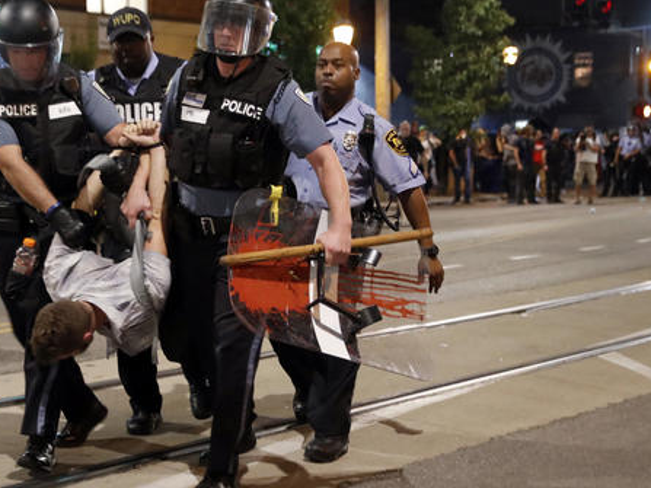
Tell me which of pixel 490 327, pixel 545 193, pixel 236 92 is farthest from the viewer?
pixel 545 193

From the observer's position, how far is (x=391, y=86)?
26022mm

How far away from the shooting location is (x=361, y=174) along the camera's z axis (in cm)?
590

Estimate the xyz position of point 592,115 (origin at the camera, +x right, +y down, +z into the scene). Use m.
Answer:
(12.05, -5.80, 54.30)

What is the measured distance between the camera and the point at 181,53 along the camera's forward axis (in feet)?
101

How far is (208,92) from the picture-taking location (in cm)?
483

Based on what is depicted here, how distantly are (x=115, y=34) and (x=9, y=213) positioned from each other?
5.56ft

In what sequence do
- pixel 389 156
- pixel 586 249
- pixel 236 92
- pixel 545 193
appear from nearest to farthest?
pixel 236 92, pixel 389 156, pixel 586 249, pixel 545 193

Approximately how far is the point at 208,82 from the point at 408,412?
2.29 m

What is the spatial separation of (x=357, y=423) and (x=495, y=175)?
26.9 metres

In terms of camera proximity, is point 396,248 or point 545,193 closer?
point 396,248

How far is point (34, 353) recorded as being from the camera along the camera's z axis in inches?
185

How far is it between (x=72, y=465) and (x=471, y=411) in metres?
2.17

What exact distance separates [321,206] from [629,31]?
168 feet

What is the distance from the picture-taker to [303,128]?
189 inches

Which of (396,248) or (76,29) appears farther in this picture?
(76,29)

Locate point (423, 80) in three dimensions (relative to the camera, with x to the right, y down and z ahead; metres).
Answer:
(2.82, -4.72, 34.54)

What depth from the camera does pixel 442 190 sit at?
108 feet

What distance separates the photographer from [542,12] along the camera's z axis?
179ft

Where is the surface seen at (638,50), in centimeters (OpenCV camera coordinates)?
(1392, -862, 5345)

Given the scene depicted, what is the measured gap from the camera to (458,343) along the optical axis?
840 cm

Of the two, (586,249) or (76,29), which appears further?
(76,29)

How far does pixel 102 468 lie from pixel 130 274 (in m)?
0.94
